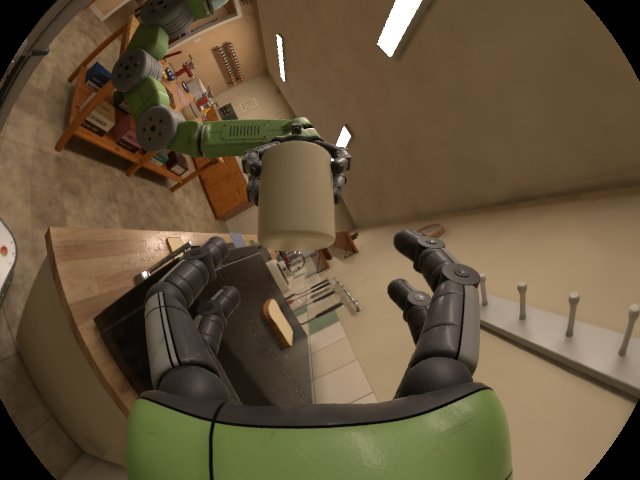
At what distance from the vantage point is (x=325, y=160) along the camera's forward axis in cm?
20.5

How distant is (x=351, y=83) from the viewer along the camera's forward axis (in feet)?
5.870

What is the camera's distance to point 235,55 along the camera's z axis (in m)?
3.252

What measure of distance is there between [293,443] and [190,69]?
2882 millimetres

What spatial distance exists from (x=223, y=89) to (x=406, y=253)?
6.207 metres

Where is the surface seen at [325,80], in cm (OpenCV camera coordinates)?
(7.0, -203.4, 222.0)

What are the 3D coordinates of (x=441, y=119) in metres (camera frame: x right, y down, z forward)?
(0.800, -0.793, 1.104)

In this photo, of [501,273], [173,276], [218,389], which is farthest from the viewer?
[501,273]

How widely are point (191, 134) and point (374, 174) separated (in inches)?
97.31

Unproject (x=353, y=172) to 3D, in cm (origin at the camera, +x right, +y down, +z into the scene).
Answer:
(51.6, -103.9, 317.5)

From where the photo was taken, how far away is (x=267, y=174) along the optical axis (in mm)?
194

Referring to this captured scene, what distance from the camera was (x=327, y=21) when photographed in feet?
4.379

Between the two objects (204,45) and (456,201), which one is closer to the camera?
(456,201)

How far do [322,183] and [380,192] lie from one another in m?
2.633

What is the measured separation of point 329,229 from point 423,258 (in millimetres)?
105

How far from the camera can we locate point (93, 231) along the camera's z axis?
30.4cm

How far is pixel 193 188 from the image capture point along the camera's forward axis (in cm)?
330.5

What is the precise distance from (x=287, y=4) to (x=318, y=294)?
3.426 m

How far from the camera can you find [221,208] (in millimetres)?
3751

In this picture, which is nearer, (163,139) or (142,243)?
(163,139)

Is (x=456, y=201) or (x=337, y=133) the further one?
(x=337, y=133)

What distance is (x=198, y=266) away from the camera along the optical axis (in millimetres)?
91

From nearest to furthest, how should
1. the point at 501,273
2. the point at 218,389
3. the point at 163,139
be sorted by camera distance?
the point at 218,389
the point at 163,139
the point at 501,273
